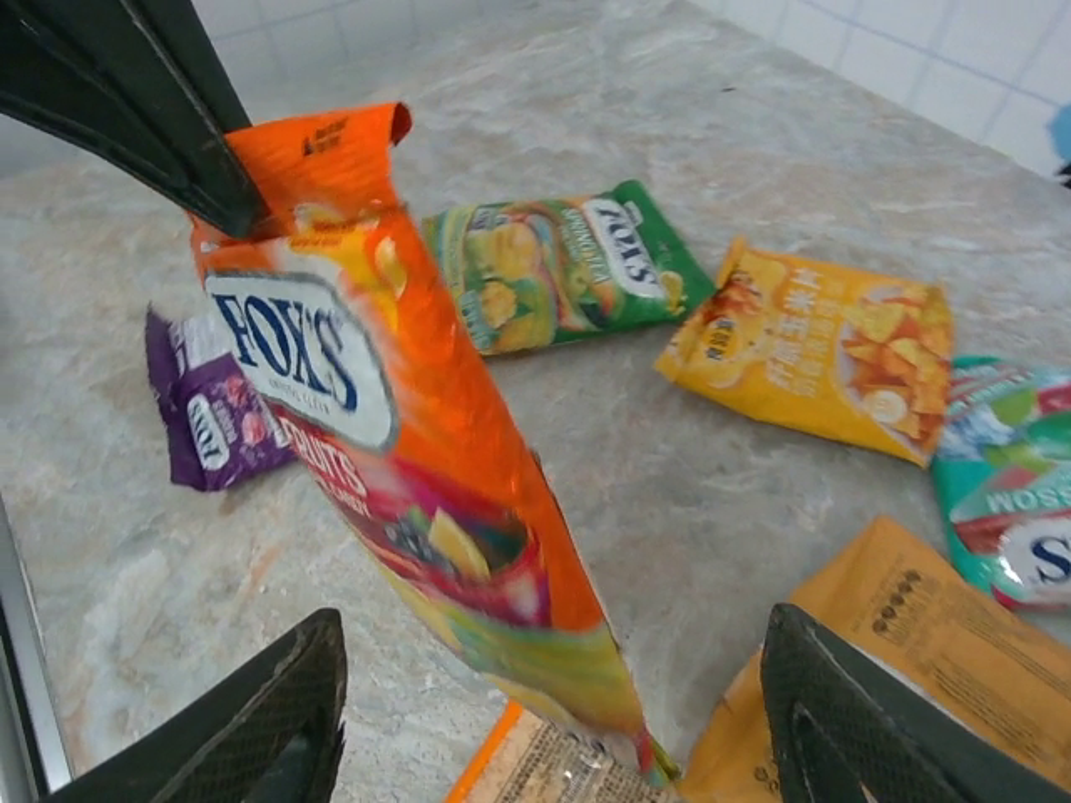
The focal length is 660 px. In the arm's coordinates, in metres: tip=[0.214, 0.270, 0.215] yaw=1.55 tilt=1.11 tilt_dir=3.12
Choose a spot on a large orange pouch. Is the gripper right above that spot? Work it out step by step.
Large orange pouch: pixel (352, 342)
Where the gripper would land: below the image
Gap right in the image ≈ -0.034 m
Gap up in the image ≈ 0.045 m
Image right, in the arm's axes = (cos(yaw), sin(yaw)) = (cos(1.55), sin(1.55)) = (0.021, 1.000)
Image up, in the arm's axes = (-sin(yaw), cos(yaw)) = (-1.000, 0.021)
Move = gap right * image right + gap up * image up = -0.034 * (0.021, 1.000) + 0.045 * (-1.000, 0.021) = (-0.046, -0.033) m
Target = tip + move = (0.214, 0.270) + (-0.046, -0.033) = (0.168, 0.237) m
Length of the move = sqrt((-0.046)^2 + (-0.033)^2) = 0.057 m
Lined up (within 0.02 m)? 0.057 >= 0.02, so no
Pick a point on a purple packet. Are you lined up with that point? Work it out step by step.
Purple packet: pixel (225, 435)
Where the gripper would land: below the image
Gap right in the image ≈ -0.175 m
Gap up in the image ≈ 0.165 m
Image right, in the arm's axes = (cos(yaw), sin(yaw)) = (cos(1.55), sin(1.55)) = (0.021, 1.000)
Image up, in the arm's axes = (-sin(yaw), cos(yaw)) = (-1.000, 0.021)
Move = gap right * image right + gap up * image up = -0.175 * (0.021, 1.000) + 0.165 * (-1.000, 0.021) = (-0.169, -0.172) m
Target = tip + move = (0.214, 0.270) + (-0.169, -0.172) = (0.045, 0.098) m
Length of the move = sqrt((-0.169)^2 + (-0.172)^2) = 0.241 m
Lined up (within 0.02 m)? 0.241 >= 0.02, so no
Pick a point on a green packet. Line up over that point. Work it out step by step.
Green packet: pixel (541, 275)
Where the gripper would land: below the image
Gap right in the image ≈ -0.008 m
Gap up in the image ≈ 0.270 m
Image right, in the arm's axes = (cos(yaw), sin(yaw)) = (cos(1.55), sin(1.55)) = (0.021, 1.000)
Image up, in the arm's axes = (-sin(yaw), cos(yaw)) = (-1.000, 0.021)
Move = gap right * image right + gap up * image up = -0.008 * (0.021, 1.000) + 0.270 * (-1.000, 0.021) = (-0.270, -0.002) m
Target = tip + move = (0.214, 0.270) + (-0.270, -0.002) = (-0.056, 0.268) m
Length of the move = sqrt((-0.270)^2 + (-0.002)^2) = 0.270 m
Lined up already (within 0.02 m)? 0.270 >= 0.02, so no
